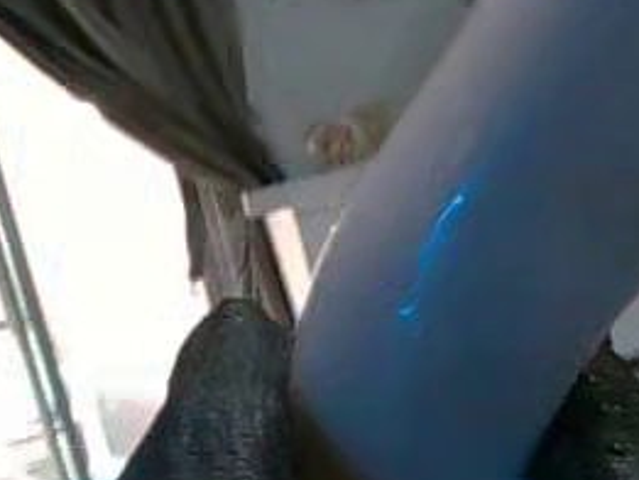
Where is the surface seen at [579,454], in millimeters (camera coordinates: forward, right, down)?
(66, 17, 14)

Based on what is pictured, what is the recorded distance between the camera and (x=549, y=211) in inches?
2.64

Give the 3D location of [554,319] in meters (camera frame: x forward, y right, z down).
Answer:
(0.069, 0.016, 0.006)

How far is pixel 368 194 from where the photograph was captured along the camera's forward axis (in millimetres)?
76

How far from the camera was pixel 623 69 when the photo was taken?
0.065m

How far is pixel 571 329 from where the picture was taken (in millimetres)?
69

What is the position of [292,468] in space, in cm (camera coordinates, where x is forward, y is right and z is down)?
(6.7, -0.2, 1.6)

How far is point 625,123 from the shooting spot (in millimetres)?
66

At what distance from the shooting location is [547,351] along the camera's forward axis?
6.9 cm

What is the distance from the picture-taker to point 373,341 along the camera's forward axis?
0.071 m

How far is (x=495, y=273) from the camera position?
68 mm

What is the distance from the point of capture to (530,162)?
67 millimetres
